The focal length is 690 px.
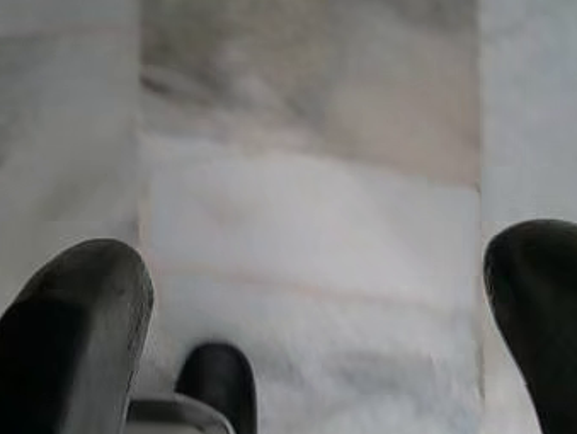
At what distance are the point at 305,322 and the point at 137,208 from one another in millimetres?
184

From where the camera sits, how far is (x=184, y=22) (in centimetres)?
62.9

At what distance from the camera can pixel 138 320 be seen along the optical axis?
9.7 centimetres

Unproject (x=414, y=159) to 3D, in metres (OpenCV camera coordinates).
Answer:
(0.111, -0.051, 0.633)

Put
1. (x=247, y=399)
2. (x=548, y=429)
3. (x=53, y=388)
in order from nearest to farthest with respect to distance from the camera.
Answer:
(x=53, y=388), (x=548, y=429), (x=247, y=399)

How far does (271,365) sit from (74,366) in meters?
0.564

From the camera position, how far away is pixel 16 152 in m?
0.616

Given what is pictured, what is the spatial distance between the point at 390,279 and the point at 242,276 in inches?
5.18

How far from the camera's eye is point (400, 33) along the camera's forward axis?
0.639m

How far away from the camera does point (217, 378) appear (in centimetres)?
58.6

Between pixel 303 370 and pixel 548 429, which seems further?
pixel 303 370

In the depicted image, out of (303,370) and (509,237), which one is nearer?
(509,237)

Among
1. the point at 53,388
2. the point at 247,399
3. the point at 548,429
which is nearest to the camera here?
the point at 53,388

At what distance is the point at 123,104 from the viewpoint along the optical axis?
62.2 cm

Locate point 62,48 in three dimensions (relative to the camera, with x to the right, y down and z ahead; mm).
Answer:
(-209, -156, 622)

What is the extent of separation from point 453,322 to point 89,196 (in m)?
0.346

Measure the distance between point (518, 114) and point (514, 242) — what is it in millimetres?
574

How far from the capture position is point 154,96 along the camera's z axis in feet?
2.046

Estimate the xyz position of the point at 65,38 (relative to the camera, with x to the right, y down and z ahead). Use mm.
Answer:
(-206, -166, 623)

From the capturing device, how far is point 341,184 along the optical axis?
2.059 ft

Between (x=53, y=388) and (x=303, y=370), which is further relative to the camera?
(x=303, y=370)

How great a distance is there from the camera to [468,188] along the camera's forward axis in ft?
2.080

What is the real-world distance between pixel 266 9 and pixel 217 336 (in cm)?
30.0
